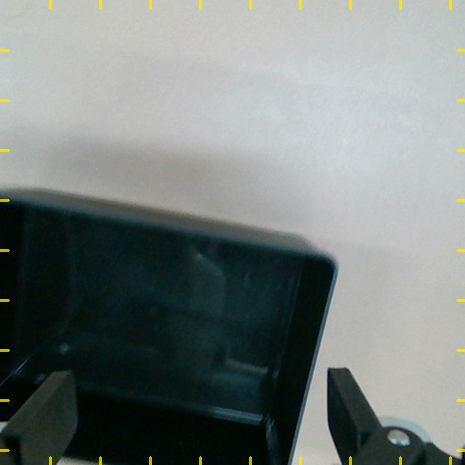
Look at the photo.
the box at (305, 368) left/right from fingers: Right by 0.08 m
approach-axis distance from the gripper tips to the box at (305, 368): 0.22 m
